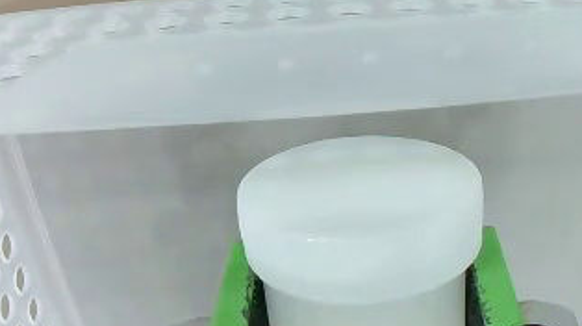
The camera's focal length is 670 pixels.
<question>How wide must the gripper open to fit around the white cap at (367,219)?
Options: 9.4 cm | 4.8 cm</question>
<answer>4.8 cm</answer>
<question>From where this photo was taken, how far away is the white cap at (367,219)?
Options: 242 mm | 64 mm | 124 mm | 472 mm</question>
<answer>124 mm</answer>
